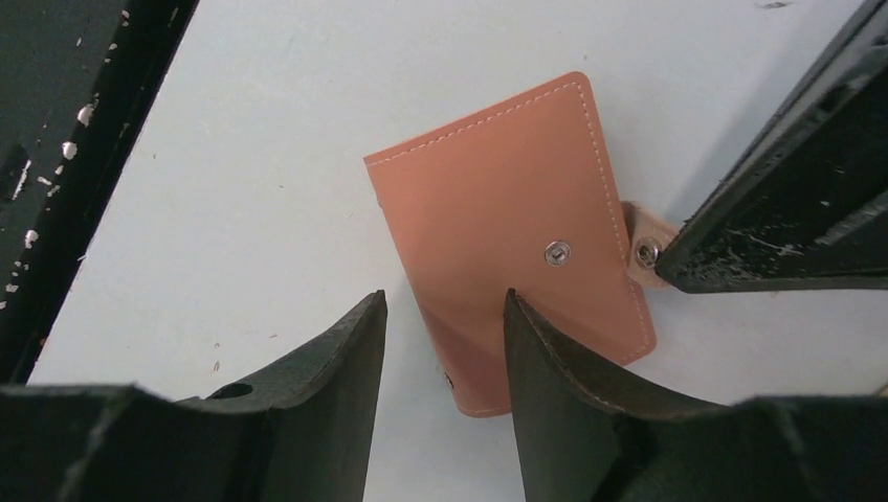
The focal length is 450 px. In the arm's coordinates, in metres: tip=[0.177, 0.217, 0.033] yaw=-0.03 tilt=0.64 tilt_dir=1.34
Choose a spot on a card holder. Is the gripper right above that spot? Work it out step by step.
Card holder: pixel (497, 196)
Where the gripper would land: (442, 299)
Offset right in the image ≈ 0.017 m
Offset up in the image ≈ 0.036 m
Image right, in the arm's axes = (cos(yaw), sin(yaw)) = (cos(-0.03), sin(-0.03)) = (1.000, -0.030)
Image up, in the arm's axes = (-sin(yaw), cos(yaw)) = (0.030, 1.000)
Move = offset right × image right + offset up × image up = 0.017 × (1.000, -0.030) + 0.036 × (0.030, 1.000) = (0.018, 0.035) m
Goal = tip + move = (0.177, 0.217) + (0.018, 0.035) = (0.195, 0.252) m
Distance to move = √(0.018² + 0.035²) = 0.039 m
Lined up (within 0.02 m)? 0.039 ≥ 0.02, so no
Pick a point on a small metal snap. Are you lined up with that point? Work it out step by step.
Small metal snap: pixel (559, 248)
Where the gripper would land: (442, 299)
Offset right in the image ≈ 0.037 m
Offset up in the image ≈ 0.018 m
Image right, in the arm's axes = (cos(yaw), sin(yaw)) = (cos(-0.03), sin(-0.03)) = (1.000, -0.030)
Image up, in the arm's axes = (-sin(yaw), cos(yaw)) = (0.030, 1.000)
Move = offset right × image right + offset up × image up = 0.037 × (1.000, -0.030) + 0.018 × (0.030, 1.000) = (0.038, 0.017) m
Goal = tip + move = (0.177, 0.217) + (0.038, 0.017) = (0.215, 0.234) m
Distance to move = √(0.038² + 0.017²) = 0.042 m
Lined up (within 0.02 m)? 0.042 ≥ 0.02, so no
